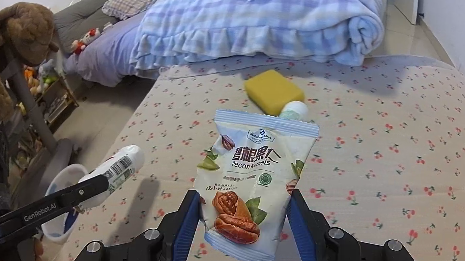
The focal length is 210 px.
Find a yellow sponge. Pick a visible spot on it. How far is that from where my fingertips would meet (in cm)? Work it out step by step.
Where the fingertips would meet: pixel (246, 199), depth ≈ 12.9 cm
Yellow sponge: pixel (268, 89), depth ≈ 30.5 cm
Ahead = object depth − fingertip depth = 30.5 − 12.9 = 17.6 cm
Right of the fingertips ≈ 3.5 cm
Down from the fingertips ≈ -11.6 cm
Straight-line distance = √(ahead² + right² + down²) = √(17.6² + 3.5² + (-11.6)²) = 21.4 cm
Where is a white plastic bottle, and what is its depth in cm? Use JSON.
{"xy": [129, 159], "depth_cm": 22.5}
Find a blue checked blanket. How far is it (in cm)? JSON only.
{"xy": [324, 22], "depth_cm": 27.3}
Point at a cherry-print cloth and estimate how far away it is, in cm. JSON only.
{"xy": [408, 160], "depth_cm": 20.8}
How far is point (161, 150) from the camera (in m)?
0.313
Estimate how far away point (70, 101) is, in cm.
126.8
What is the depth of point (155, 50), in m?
0.485
